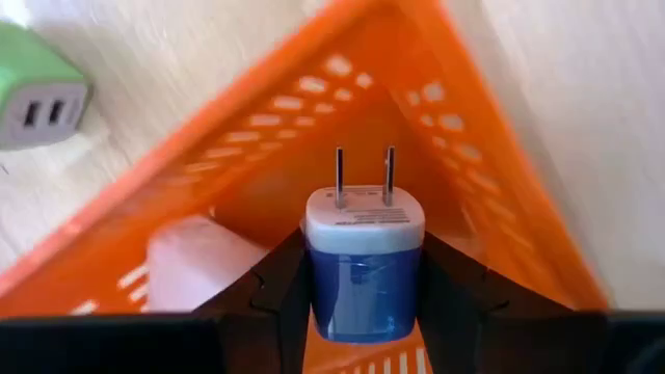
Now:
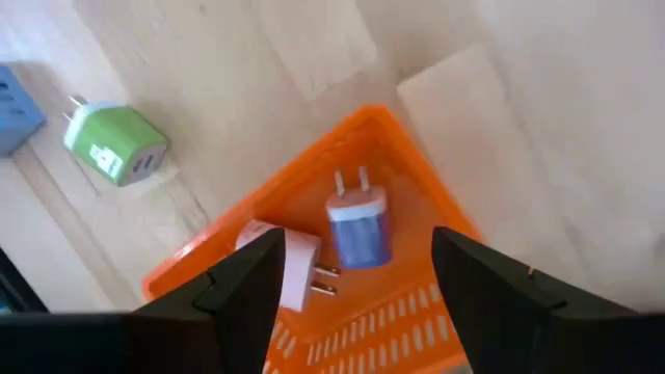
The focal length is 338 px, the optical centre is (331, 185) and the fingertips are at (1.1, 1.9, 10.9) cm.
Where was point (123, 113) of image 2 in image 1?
[6, 28]
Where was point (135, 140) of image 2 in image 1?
[15, 68]
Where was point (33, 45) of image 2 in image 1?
out of view
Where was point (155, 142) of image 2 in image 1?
[58, 78]
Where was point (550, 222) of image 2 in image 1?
out of view
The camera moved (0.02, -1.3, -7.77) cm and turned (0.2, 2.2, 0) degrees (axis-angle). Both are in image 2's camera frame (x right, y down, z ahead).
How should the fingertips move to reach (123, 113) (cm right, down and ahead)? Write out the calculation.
Match in image 1: (6, 28)
Lens distortion: small
Corrected for the turn = (6, 28) rotated by (-0.2, -2.2, 0) degrees = (-19, 23)
Disparity in x = -19 - 123 = -142 px
Pixels from centre = -19 - 331 = -350 px
Depth = (focal length * move right - pixels from centre * move ahead) / disparity = (338 * 0.02 - (-350) * (-7.77)) / (-142) = (6.76 - 2719.5) / (-142) = -2712.74 / (-142) = 19.1 cm
Right of the camera = (x - centre x) * depth / focal length = (123 - 331) * 19.1 / 338 = -11.8 cm
Down from the camera = (y - centre y) * depth / focal length = (113 - 185) * 19.1 / 338 = -4.1 cm
From the fingertips = (right, down, depth) - fingertips = (-11.8, -4.1, 19.1) - (1.1, 1.9, 10.9) = (-12.9, -6.0, 8.2) cm
Is that point where the fingertips would close? no
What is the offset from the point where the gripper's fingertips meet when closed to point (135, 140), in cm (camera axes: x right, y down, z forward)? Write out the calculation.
Match in image 1: (15, 68)
Lens distortion: small
Corrected for the turn = (15, 68) rotated by (-0.2, -2.2, 0) degrees = (-10, 65)
Disparity in x = -10 - 135 = -145 px
Pixels from centre = -10 - 331 = -341 px
Depth = (focal length * move right - pixels from centre * move ahead) / disparity = (338 * 0.02 - (-341) * (-7.77)) / (-145) = (6.76 - 2649.57) / (-145) = -2642.81 / (-145) = 18.2 cm
Right of the camera ≈ -10.7 cm
Down from the camera ≈ -2.5 cm
From the fingertips = (right, down, depth) - fingertips = (-10.7, -2.5, 18.2) - (1.1, 1.9, 10.9) = (-11.8, -4.4, 7.3) cm
Is that point where the fingertips would close? no
